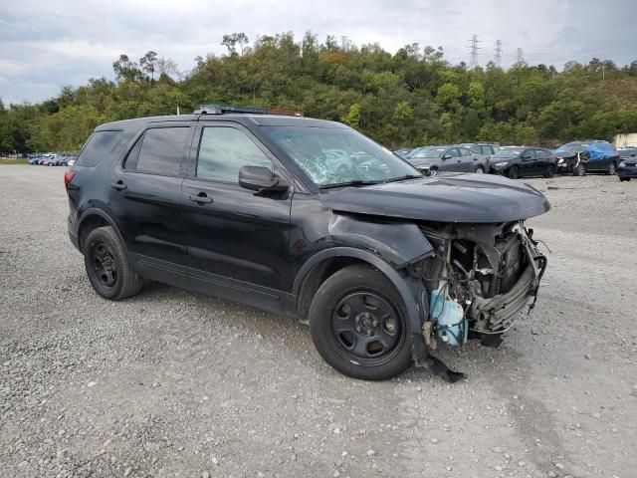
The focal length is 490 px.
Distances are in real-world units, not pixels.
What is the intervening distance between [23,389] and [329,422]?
2060mm

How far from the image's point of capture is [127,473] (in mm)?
2418

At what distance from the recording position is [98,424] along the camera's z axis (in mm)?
2822

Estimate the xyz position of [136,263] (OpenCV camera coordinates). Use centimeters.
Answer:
(-174, 23, 464)

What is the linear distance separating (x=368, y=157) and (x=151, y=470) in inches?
113

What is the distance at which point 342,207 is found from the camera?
322 centimetres

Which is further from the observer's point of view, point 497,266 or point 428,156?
point 428,156

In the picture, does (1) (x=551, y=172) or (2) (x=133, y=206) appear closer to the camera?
(2) (x=133, y=206)

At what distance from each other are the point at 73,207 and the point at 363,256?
3.66 metres

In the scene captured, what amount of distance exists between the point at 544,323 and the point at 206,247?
118 inches

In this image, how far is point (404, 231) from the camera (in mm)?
3039

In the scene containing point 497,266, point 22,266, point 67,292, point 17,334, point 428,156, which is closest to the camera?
point 497,266

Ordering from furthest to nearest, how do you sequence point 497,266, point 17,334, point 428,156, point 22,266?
point 428,156 → point 22,266 → point 17,334 → point 497,266

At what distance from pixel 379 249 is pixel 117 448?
1.87m

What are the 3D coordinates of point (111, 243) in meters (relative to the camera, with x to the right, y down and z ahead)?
(-2.04, 0.04, 4.80)

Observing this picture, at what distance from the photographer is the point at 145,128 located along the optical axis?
15.4 feet

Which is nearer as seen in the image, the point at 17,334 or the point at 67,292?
the point at 17,334

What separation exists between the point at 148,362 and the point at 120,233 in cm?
161

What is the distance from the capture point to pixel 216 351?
3811mm

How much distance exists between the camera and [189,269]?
13.7ft

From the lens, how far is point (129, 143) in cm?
477

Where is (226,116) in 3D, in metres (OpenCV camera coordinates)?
(-0.77, -1.03, 4.07)

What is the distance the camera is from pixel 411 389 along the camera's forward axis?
10.5 ft
